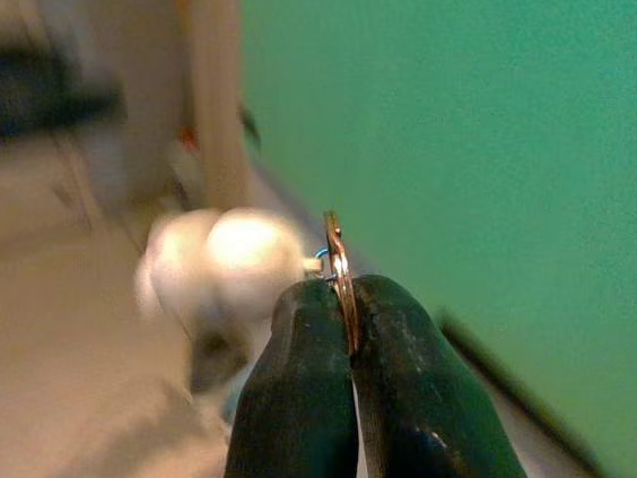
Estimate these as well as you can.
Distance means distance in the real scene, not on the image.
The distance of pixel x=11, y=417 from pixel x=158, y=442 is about 290 mm.
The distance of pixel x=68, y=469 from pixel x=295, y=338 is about 933 mm.
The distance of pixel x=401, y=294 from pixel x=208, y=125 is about 890 mm.
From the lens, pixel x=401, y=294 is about 82 mm away.
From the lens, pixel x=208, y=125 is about 908 mm away.
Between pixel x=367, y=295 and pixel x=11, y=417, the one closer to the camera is pixel x=367, y=295.
